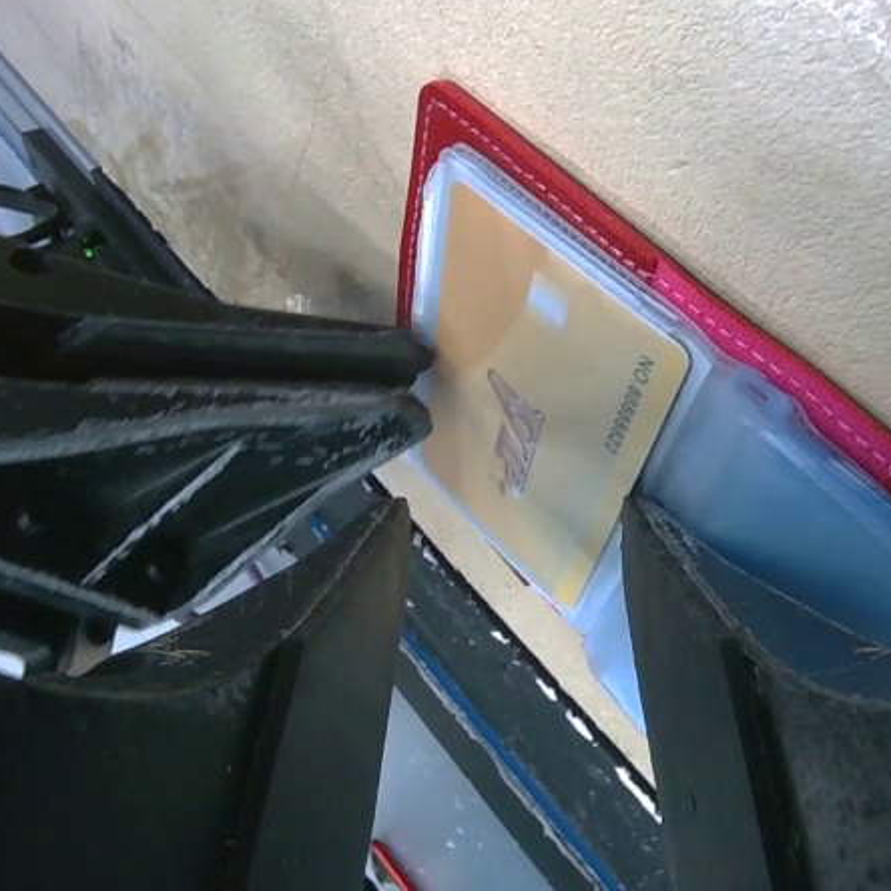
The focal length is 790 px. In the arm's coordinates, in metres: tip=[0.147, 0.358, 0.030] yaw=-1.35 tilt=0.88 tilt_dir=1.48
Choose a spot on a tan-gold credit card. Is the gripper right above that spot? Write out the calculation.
Tan-gold credit card: at (554, 400)
Where the gripper would land: (567, 483)
Offset right in the picture ≈ -0.004 m
Offset up in the picture ≈ 0.018 m
Picture right, in the arm's axes = (cos(yaw), sin(yaw)) = (cos(-1.35), sin(-1.35)) = (0.219, -0.976)
Picture up, in the arm's axes = (-sin(yaw), cos(yaw)) = (0.976, 0.219)
Move = offset right × picture right + offset up × picture up = -0.004 × (0.219, -0.976) + 0.018 × (0.976, 0.219) = (0.017, 0.008) m
New position = tip + move = (0.147, 0.358) + (0.017, 0.008) = (0.164, 0.366) m
Distance to move = √(0.017² + 0.008²) = 0.019 m
Lined up (within 0.02 m)? 0.019 < 0.02, so yes
